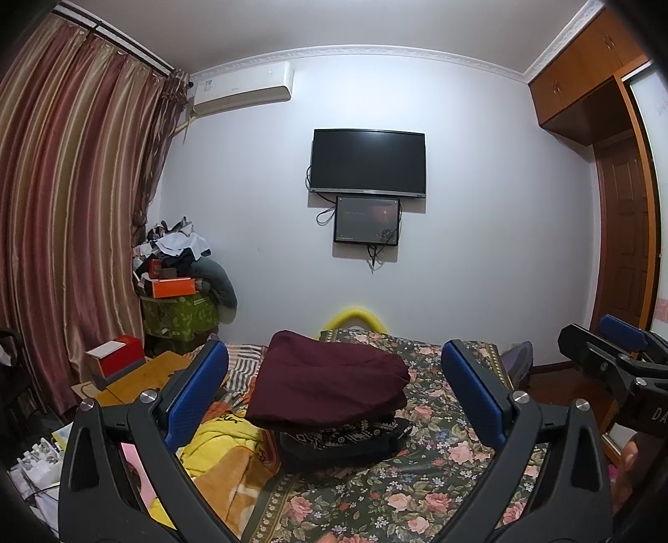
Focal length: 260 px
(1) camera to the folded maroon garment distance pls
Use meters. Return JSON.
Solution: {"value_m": 0.41}
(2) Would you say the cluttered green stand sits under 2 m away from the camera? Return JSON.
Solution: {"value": true}
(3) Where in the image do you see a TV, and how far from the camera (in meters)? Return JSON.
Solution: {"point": [368, 163], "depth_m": 1.52}
